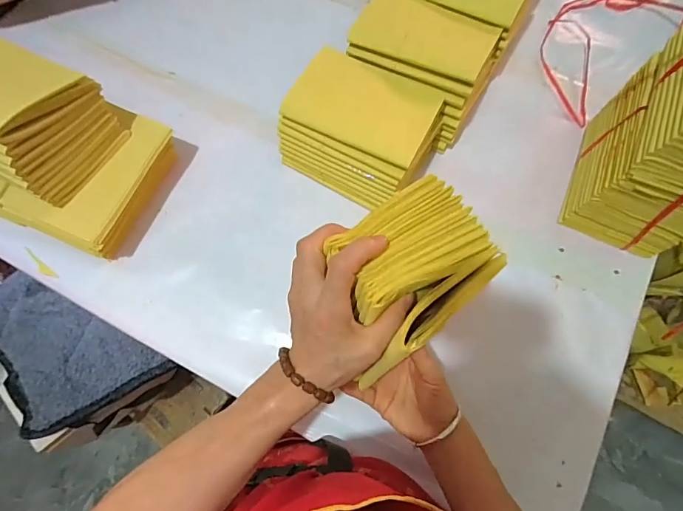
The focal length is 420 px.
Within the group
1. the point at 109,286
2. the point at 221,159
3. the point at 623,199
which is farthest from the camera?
the point at 221,159

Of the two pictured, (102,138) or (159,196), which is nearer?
(102,138)

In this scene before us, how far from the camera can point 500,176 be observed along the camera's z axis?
572 millimetres

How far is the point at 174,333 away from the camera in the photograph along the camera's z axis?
1.761 feet

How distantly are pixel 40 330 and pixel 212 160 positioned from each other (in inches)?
15.85

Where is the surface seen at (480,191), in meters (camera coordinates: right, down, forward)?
(0.188, -0.087, 0.563)

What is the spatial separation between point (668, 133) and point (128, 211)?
0.563 meters

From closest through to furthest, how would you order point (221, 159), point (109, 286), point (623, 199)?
point (623, 199) < point (109, 286) < point (221, 159)

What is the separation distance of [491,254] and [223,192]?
1.300 feet

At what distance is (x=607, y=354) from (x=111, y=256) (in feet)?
1.970

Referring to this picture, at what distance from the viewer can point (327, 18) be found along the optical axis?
2.132ft

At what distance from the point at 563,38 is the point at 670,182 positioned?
1.178 ft

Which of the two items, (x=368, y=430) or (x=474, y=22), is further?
(x=474, y=22)

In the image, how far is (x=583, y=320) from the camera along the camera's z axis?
49.3cm

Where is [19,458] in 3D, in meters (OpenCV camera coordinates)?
(-0.957, 0.605, 1.237)

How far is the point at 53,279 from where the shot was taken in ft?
1.666

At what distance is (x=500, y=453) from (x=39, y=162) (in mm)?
566

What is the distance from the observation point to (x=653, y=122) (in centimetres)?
40.7

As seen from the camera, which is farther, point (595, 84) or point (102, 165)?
point (595, 84)

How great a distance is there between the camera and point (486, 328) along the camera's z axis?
49.6 centimetres

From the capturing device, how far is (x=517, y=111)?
599mm

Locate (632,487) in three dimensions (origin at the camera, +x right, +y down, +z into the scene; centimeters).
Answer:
(86.4, 69.0, 123.5)

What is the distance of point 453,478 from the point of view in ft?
1.212
